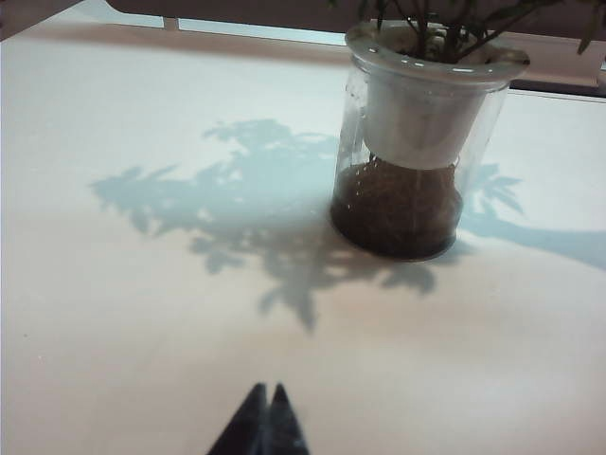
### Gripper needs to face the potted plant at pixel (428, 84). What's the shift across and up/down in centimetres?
Translate 7.2 centimeters right and 3.4 centimeters up.

